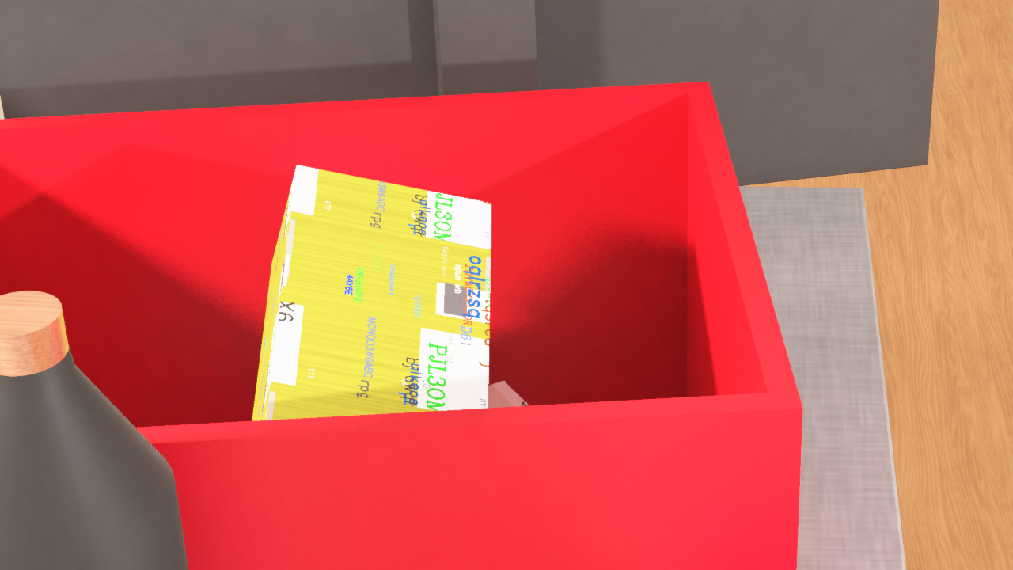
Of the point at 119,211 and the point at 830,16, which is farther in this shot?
the point at 830,16

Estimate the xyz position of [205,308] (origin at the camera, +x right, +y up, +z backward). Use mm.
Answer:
(-161, -12, -1093)

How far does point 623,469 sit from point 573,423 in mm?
30

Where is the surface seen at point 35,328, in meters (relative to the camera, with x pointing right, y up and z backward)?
(-0.159, -0.015, -0.689)

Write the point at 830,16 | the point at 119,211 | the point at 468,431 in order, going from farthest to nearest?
the point at 830,16 > the point at 119,211 > the point at 468,431

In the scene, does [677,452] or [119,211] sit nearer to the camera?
[677,452]

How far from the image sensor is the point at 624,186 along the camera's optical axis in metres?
1.065

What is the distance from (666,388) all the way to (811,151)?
0.217 meters

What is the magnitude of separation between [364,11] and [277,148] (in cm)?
15.5

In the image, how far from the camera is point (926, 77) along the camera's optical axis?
125.0 cm

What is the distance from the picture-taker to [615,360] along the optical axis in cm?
111.9

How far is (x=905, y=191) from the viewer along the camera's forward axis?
10.069ft

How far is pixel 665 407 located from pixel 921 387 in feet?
6.169

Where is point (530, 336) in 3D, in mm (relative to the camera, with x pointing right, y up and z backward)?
(13, -28, -1109)

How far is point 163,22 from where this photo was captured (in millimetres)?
1154

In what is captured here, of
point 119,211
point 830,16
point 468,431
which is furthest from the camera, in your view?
point 830,16

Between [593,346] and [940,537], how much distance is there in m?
1.338

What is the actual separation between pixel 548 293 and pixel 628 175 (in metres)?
0.081

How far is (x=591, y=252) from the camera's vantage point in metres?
1.084

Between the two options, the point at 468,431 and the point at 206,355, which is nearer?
the point at 468,431

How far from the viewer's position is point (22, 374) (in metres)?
0.693

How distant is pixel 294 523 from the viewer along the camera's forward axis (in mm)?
810

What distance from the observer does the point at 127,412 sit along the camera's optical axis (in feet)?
3.690
